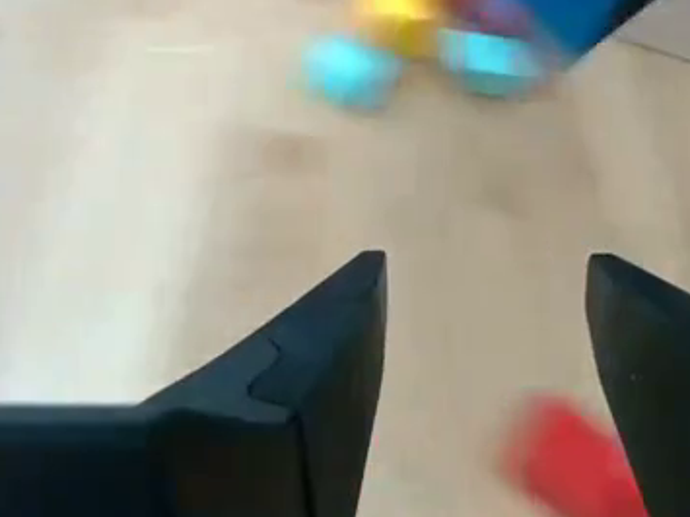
<question>Excluding the object nearer the right edge of the view, which one remains, the red block at (566,463) or the small blue block at (350,68)?</question>
<answer>the small blue block</answer>
<question>Scanning the photo from the right edge inward, does the small blue block at (350,68) show up later than the red block at (566,463)?</question>
<answer>yes</answer>
<question>Which of the red block at (566,463) or the small blue block at (350,68) sits with a smaller gap to the image's upper border?</question>
<answer>the small blue block</answer>
